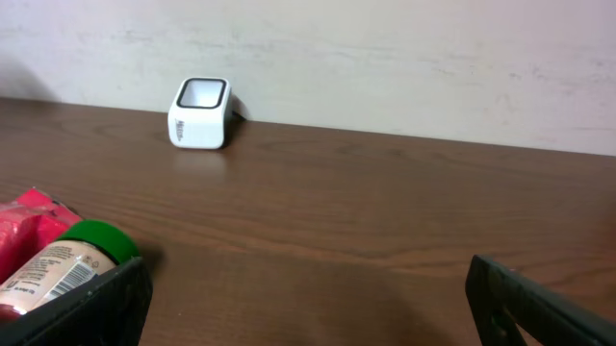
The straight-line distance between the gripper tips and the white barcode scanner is 0.439 m.
